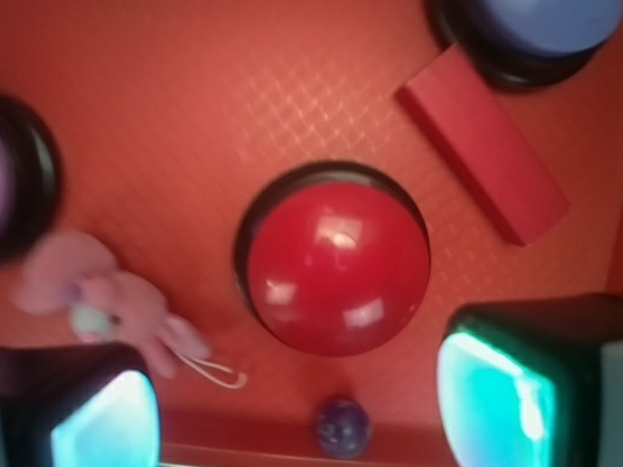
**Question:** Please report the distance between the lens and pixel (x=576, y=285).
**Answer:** Estimated at 19.6 cm.

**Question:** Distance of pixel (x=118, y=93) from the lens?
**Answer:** The depth is 17.0 cm.

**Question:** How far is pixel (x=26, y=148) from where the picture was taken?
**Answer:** Close to 15.3 cm.

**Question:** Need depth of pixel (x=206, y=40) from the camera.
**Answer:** Approximately 16.9 cm.

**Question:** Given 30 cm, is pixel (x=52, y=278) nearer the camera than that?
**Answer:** Yes.

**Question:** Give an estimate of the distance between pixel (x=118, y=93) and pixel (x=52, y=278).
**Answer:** I get 8.7 cm.

